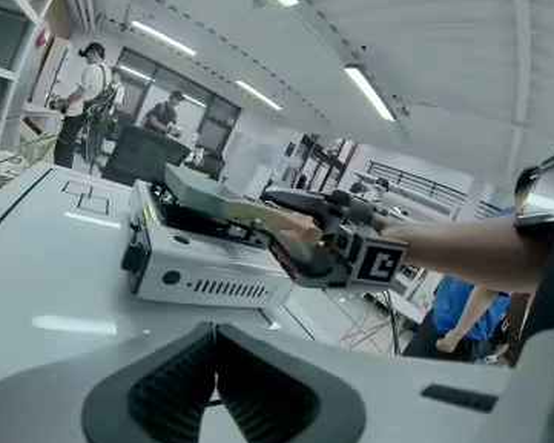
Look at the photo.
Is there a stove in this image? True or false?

True

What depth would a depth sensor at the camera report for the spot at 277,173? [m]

Roughly 5.04 m

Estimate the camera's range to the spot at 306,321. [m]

Roughly 0.44 m

